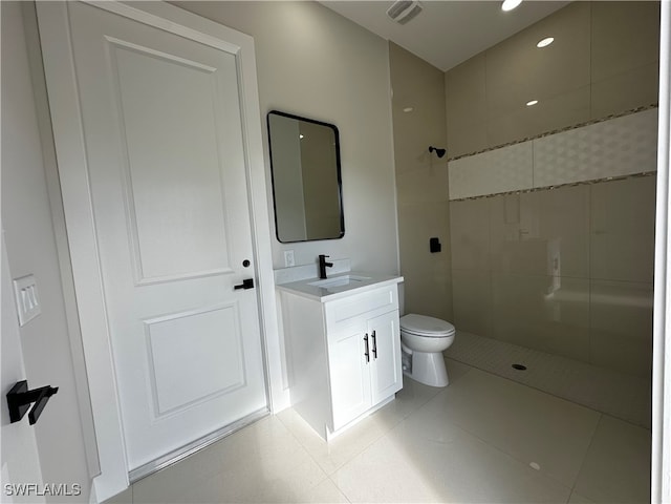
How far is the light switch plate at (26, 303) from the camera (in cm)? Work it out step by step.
Endpoints: (23, 276), (30, 321)
Physical size ~ 13.0 cm
Apparent size = sqrt((30 - 23)**2 + (321 - 276)**2) = 46 px
Focal length ~ 270 px
Depth = focal length * physical size / apparent size = 270 * 13.0 / 46 = 76.3 cm
